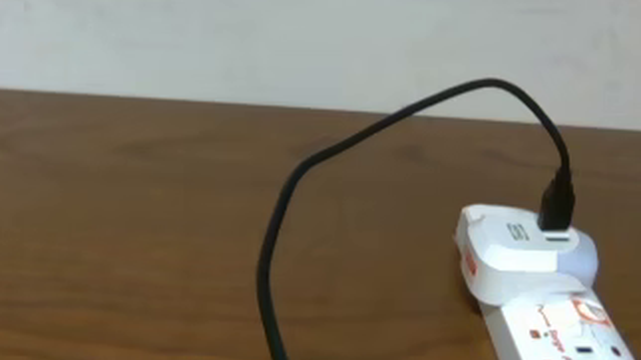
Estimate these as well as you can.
The surface at [210, 333] and the surface at [215, 108] sit about thirty-two centimetres from each other.
The range from the camera to the surface at [38, 327] is thirty-five centimetres.
Measured from the camera, the surface at [213, 245] is forty-three centimetres away.
The surface at [210, 333] lies at roughly thirty-five centimetres from the camera.
Looking through the camera, the surface at [476, 110] is about sixty-three centimetres away.
